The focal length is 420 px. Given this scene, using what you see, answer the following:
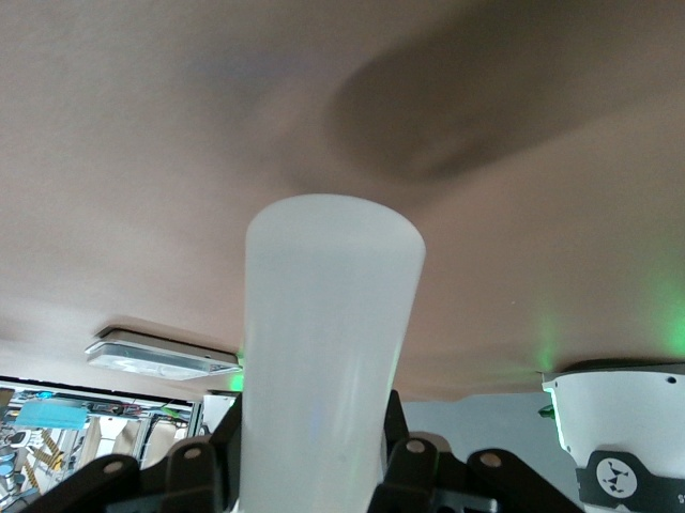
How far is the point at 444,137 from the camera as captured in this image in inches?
6.35

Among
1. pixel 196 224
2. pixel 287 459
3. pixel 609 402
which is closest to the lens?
pixel 287 459

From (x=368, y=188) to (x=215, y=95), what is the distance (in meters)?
0.080

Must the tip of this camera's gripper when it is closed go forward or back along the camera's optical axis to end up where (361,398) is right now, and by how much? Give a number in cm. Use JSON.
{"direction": "back", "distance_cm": 4.4}

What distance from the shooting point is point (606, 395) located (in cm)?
46.0

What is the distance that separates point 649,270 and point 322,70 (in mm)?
234

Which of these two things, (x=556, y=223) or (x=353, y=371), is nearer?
(x=353, y=371)

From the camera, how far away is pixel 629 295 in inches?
11.32

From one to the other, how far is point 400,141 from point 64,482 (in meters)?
0.151

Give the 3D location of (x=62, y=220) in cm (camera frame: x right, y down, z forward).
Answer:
(-18.1, -2.4, 26.2)

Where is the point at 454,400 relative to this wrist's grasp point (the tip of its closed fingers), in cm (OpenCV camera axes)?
(25.2, 25.4, 74.8)

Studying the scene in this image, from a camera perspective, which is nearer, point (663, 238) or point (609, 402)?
point (663, 238)

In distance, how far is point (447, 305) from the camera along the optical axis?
13.36 inches

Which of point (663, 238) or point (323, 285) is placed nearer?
point (323, 285)

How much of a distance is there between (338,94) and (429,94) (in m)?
0.032

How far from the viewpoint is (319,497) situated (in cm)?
11.1

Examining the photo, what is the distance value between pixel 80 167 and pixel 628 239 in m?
0.285

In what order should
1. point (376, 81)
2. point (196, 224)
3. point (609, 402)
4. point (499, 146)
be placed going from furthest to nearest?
point (609, 402), point (196, 224), point (499, 146), point (376, 81)

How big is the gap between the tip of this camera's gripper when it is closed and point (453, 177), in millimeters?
114

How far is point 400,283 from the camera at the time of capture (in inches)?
5.21

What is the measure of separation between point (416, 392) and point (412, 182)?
0.748m

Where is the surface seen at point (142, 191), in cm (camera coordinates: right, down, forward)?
(-10.8, -3.6, 22.1)

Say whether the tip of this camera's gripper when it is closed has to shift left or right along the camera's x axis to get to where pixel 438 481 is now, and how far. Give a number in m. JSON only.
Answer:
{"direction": "right", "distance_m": 0.035}

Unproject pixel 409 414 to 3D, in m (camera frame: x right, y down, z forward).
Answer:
(0.154, 0.374, 0.988)

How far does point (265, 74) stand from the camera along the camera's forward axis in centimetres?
14.1

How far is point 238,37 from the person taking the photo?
0.129m

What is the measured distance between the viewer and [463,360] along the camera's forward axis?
1.737 ft
